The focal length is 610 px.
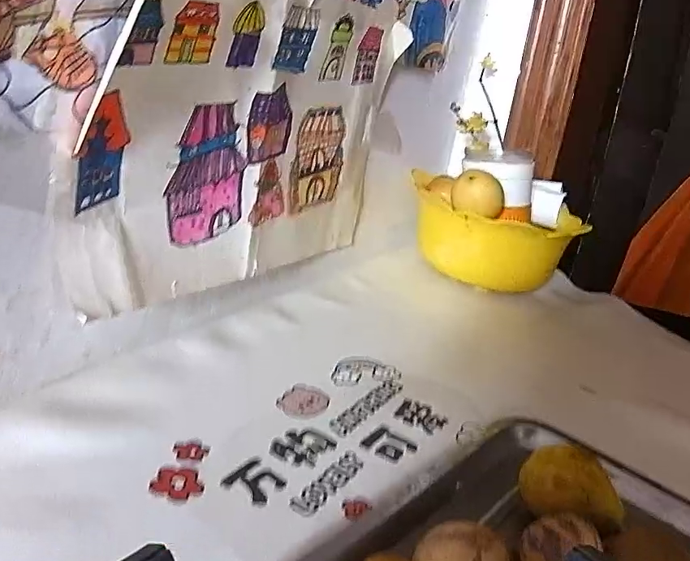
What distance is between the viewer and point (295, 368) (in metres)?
0.467

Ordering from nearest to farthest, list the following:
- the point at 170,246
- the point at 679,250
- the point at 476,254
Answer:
the point at 170,246 < the point at 476,254 < the point at 679,250

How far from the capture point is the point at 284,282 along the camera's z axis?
591 millimetres

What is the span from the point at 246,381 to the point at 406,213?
0.387 meters

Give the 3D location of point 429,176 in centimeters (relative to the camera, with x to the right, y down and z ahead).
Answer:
(10.5, -13.3, 75.1)

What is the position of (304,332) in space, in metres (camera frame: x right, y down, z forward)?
(-0.036, 0.045, 0.525)

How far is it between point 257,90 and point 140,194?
0.422 feet

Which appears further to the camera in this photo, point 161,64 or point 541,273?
point 541,273

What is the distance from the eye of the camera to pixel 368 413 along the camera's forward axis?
42.6 cm

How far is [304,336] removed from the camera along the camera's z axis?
51.7 centimetres

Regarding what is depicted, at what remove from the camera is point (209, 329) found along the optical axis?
19.61 inches

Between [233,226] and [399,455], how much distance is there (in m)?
0.236

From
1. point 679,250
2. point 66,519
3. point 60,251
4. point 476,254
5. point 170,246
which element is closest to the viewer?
point 66,519

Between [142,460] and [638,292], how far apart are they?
3.174 feet

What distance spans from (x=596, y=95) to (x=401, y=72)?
38.3 centimetres

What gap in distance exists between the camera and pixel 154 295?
43.3cm

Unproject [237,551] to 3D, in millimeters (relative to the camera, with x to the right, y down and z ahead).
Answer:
(-57, 138, 286)

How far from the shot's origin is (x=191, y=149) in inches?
17.19

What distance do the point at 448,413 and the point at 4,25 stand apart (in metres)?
0.404

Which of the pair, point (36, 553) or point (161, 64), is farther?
point (161, 64)

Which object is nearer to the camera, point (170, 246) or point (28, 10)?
point (28, 10)

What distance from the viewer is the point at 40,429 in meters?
0.341

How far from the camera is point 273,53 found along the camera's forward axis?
1.525 feet
